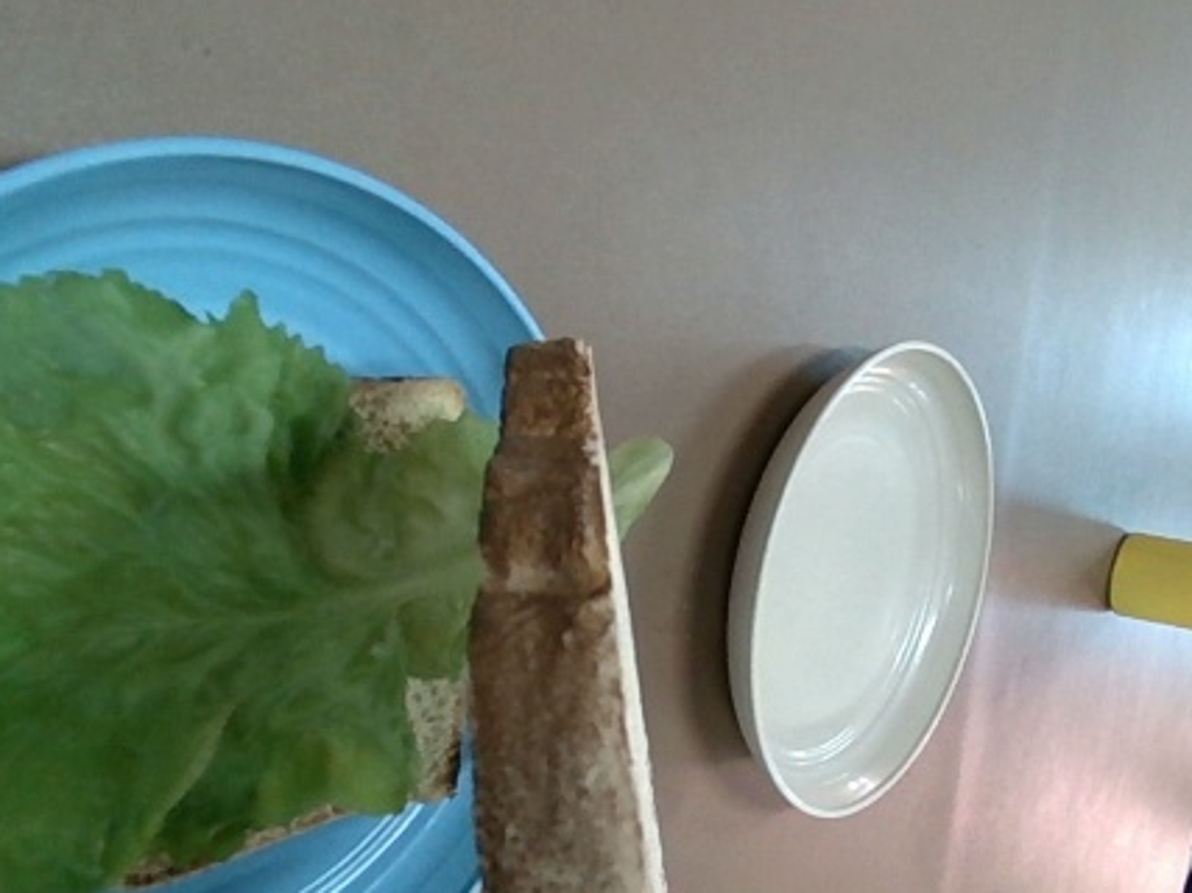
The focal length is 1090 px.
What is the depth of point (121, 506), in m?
0.199
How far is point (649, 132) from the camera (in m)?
0.327
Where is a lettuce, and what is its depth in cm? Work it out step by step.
Location: (135, 576)
Edges: (112, 888), (168, 299)
Size in pixels = sqrt((168 - 112)^2 + (888 - 299)^2) = 592 px
True size ≈ 11.0 cm
Distance from the camera = focal length * true size / size in pixels = 1090 * 11.0 / 592 = 20.3 cm
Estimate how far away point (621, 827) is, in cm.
11.6
